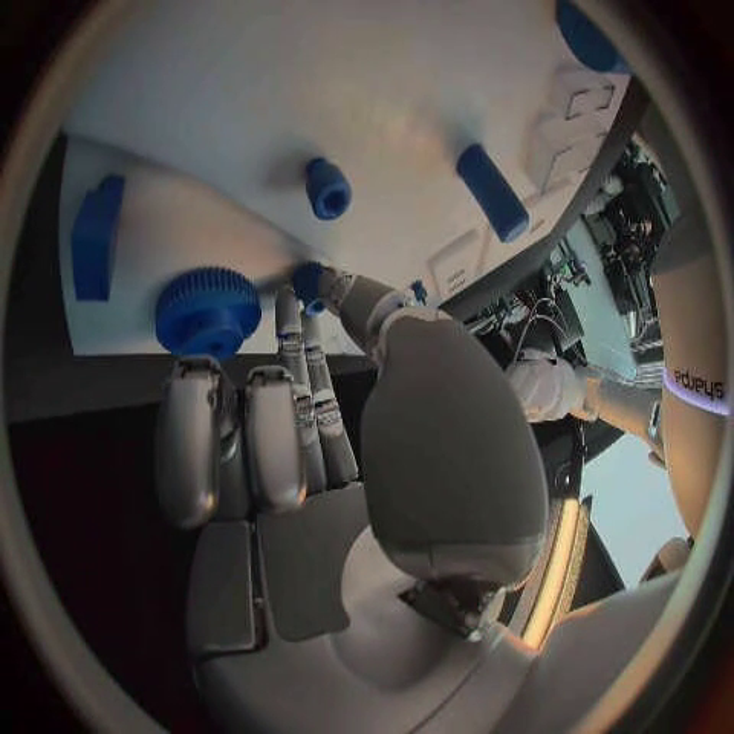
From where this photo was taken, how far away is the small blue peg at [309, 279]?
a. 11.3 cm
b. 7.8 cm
a
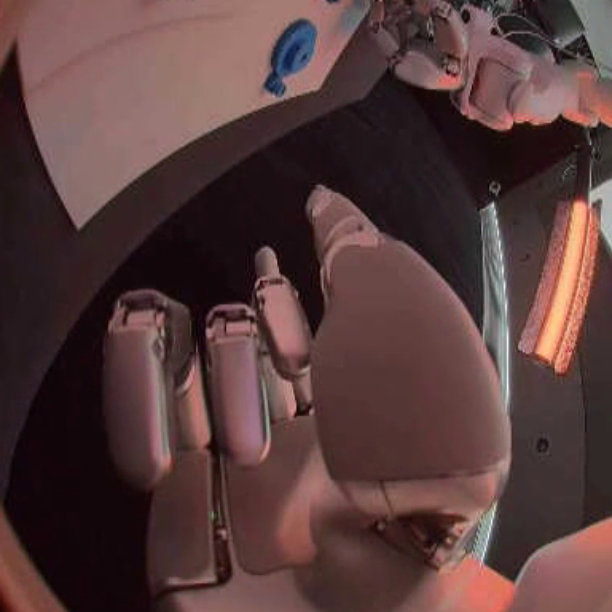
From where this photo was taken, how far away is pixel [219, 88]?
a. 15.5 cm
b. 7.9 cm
a
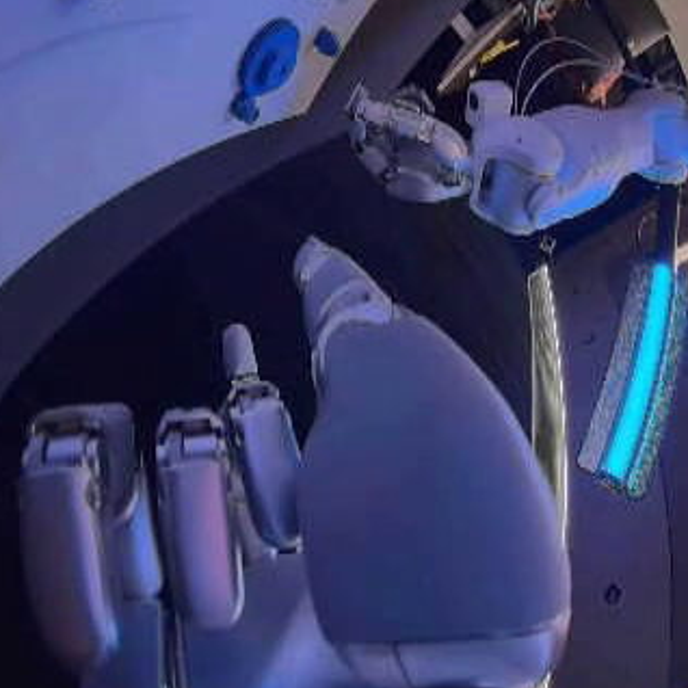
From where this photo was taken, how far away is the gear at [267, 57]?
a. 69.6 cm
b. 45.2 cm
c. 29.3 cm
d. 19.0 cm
d
